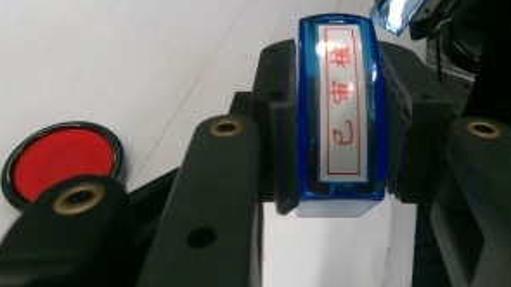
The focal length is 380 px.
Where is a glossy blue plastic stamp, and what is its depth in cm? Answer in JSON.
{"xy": [342, 135], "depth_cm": 9.5}
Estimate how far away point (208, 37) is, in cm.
35.3
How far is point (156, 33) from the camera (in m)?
0.343
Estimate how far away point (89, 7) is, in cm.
34.6
